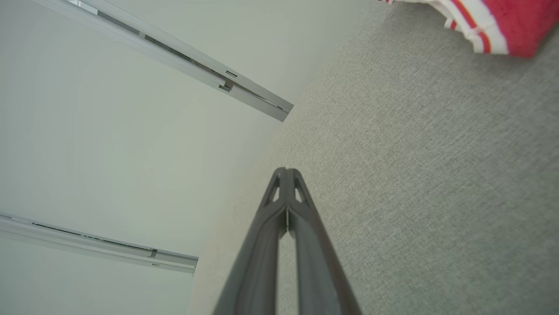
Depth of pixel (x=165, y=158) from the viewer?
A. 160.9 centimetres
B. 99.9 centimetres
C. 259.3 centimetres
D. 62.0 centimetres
D.
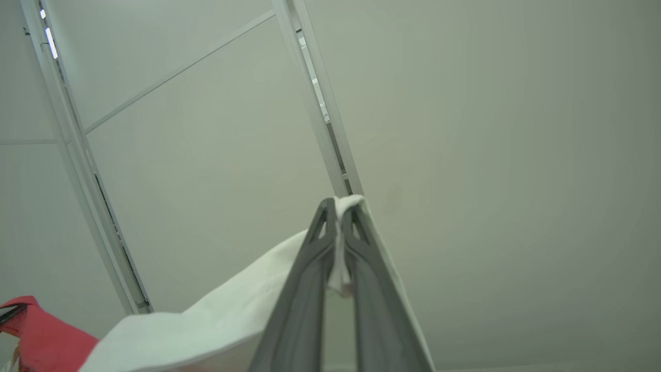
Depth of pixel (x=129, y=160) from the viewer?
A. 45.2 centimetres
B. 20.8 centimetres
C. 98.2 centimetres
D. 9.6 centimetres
C.
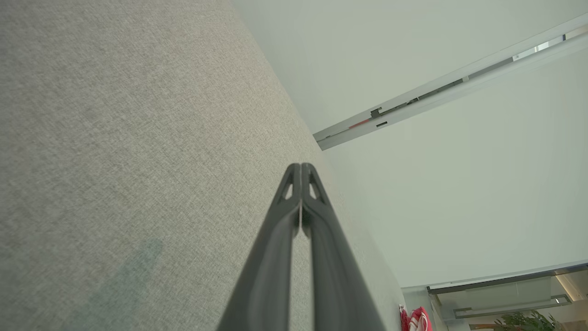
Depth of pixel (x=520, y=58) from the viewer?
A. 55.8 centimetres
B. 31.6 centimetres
A.
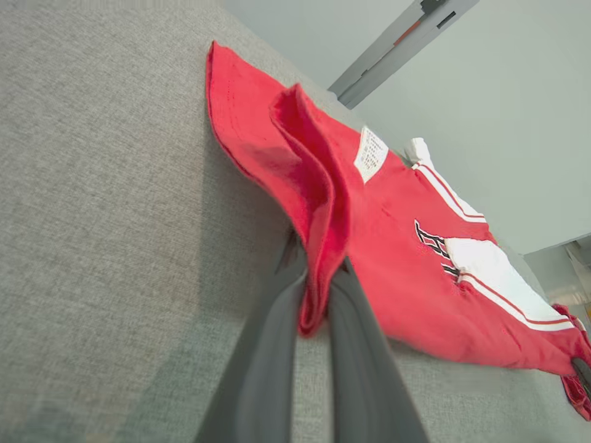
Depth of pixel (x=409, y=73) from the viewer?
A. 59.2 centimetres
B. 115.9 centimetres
A.
